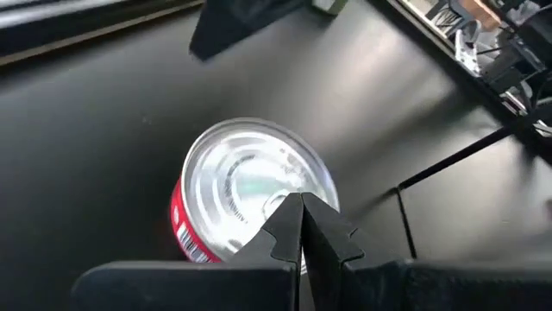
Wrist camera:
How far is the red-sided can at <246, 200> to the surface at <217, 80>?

126 millimetres

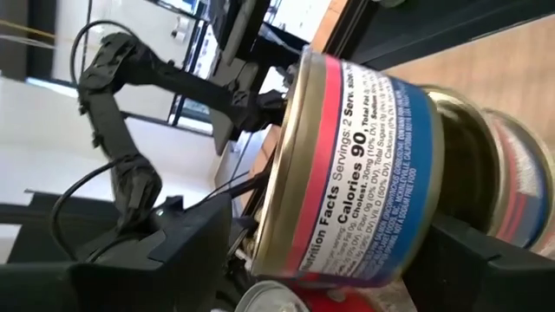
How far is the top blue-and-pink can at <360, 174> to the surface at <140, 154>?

425 millimetres

